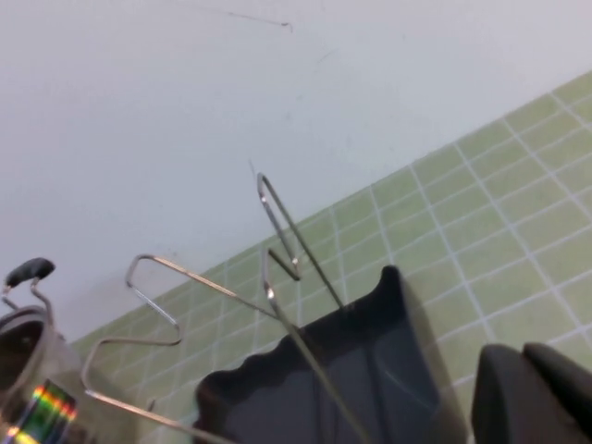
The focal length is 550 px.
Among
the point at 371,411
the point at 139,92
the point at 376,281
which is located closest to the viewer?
the point at 371,411

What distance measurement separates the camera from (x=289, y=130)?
0.593 meters

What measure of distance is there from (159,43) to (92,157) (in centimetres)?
15.1

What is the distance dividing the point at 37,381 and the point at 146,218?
0.258m

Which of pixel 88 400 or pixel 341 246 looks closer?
pixel 88 400

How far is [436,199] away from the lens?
0.543 m

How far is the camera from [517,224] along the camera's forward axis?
45.0 centimetres

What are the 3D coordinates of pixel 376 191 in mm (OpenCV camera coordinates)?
(95, -51, 618)

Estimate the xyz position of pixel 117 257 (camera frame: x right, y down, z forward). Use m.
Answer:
(-0.214, 0.026, 0.687)

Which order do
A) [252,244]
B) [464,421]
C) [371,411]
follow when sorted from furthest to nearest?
[252,244] > [371,411] > [464,421]

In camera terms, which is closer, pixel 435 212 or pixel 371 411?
pixel 371 411

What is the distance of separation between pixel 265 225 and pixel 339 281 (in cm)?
16.6

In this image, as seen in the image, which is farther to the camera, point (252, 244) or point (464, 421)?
point (252, 244)

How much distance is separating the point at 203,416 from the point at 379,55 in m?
0.376

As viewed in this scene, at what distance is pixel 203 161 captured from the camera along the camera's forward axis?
24.10 inches

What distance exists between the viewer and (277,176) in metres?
0.624

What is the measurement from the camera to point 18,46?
1.776ft

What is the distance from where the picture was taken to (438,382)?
0.367m

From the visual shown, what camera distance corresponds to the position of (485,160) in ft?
1.797

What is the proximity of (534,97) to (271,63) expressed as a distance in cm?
27.1

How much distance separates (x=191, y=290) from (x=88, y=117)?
0.767 feet

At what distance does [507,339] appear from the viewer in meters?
0.367

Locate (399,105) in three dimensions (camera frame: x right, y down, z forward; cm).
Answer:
(11.2, -13.6, 57.8)
